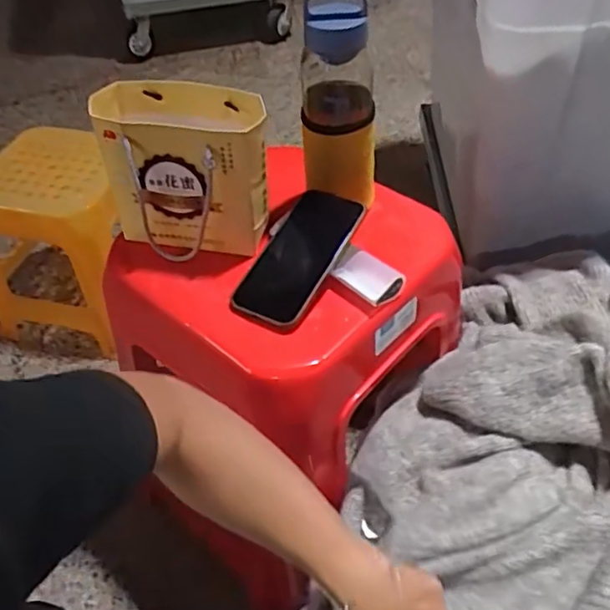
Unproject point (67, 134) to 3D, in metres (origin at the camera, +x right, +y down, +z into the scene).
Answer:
(-0.425, -0.306, 1.070)

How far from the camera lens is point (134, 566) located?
0.875 meters

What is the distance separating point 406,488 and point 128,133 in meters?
0.439

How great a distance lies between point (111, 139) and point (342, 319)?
0.272 m

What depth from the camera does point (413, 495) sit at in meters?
0.610

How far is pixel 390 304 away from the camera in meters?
0.576

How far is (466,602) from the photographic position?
0.533 m

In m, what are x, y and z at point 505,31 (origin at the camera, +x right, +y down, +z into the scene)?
(0.242, -0.330, 0.722)

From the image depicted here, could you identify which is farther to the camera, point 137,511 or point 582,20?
point 137,511

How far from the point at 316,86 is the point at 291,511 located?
41.2 centimetres

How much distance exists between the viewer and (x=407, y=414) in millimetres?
674

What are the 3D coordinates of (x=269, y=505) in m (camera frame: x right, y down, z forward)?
(-0.025, 0.141, 0.421)

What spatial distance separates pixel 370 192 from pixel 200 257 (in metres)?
0.198

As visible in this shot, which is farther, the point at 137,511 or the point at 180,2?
the point at 180,2

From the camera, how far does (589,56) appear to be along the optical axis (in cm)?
71.6

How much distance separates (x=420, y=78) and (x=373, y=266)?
131.1 centimetres

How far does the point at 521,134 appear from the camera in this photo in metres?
0.836

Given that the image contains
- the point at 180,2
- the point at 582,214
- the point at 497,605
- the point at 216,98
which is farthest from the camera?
the point at 180,2

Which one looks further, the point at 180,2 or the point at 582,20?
the point at 180,2

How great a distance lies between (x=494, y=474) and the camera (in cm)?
57.0

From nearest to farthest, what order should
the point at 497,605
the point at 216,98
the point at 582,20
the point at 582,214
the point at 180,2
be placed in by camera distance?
the point at 497,605 < the point at 216,98 < the point at 582,20 < the point at 582,214 < the point at 180,2

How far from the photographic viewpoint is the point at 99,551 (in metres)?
0.886

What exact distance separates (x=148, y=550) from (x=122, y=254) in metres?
0.484
